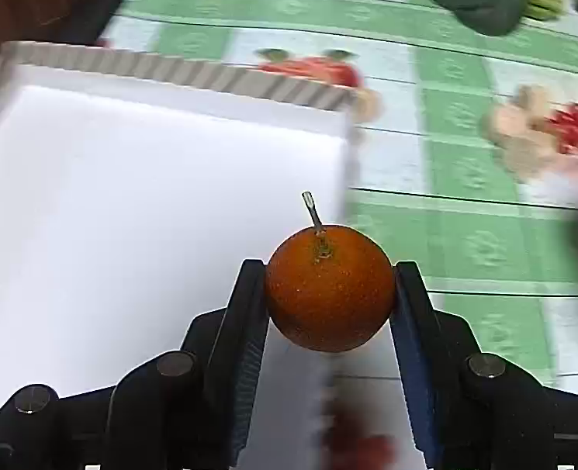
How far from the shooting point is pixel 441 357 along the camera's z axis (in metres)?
0.082

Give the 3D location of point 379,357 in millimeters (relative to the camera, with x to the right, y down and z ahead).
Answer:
(40, 57, 211)

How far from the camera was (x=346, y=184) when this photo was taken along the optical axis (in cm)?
25.8

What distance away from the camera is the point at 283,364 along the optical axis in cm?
20.4

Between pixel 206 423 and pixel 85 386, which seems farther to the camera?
pixel 85 386

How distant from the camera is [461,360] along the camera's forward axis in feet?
0.267

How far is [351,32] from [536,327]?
24.8 cm

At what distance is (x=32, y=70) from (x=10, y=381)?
19.4 centimetres

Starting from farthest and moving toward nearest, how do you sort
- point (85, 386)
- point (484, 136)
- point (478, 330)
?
1. point (484, 136)
2. point (478, 330)
3. point (85, 386)

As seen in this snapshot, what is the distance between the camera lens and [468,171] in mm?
272

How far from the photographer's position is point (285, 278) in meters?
0.110

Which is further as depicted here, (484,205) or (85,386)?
(484,205)

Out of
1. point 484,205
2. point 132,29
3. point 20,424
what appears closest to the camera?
point 20,424

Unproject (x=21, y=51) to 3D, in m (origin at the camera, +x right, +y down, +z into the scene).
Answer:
(-0.173, -0.109, 0.253)

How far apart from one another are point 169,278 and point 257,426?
0.261 feet

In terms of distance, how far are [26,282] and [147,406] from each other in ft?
0.578

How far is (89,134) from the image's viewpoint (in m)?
0.262

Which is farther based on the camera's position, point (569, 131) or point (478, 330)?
point (569, 131)

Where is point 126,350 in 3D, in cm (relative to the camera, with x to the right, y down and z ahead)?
(-7.2, 5.3, 20.1)

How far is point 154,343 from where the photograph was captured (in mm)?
204

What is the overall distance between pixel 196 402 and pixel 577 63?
40.6 centimetres

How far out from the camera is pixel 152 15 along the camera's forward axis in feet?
1.128

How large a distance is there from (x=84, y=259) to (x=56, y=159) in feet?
0.228
